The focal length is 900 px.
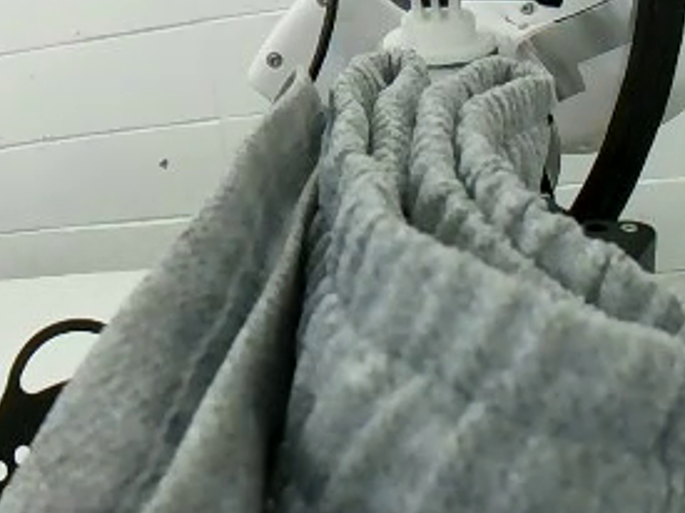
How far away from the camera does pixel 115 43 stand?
166.4 centimetres

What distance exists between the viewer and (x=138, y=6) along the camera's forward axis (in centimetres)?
164.0

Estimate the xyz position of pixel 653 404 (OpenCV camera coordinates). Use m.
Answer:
(0.030, 0.014, 0.082)

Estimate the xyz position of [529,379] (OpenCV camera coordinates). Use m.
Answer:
(0.017, 0.011, 0.082)

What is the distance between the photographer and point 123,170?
1.741 meters

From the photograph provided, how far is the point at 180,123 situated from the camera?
5.596 ft

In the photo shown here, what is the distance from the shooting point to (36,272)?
5.991 ft

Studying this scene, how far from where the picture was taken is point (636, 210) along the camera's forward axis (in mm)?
1701

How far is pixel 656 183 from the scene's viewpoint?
5.491 feet

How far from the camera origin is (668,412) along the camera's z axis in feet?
0.271

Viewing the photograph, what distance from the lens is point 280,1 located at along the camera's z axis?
162.4cm

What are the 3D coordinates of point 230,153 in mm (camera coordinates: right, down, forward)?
(-214, -200, 1717)
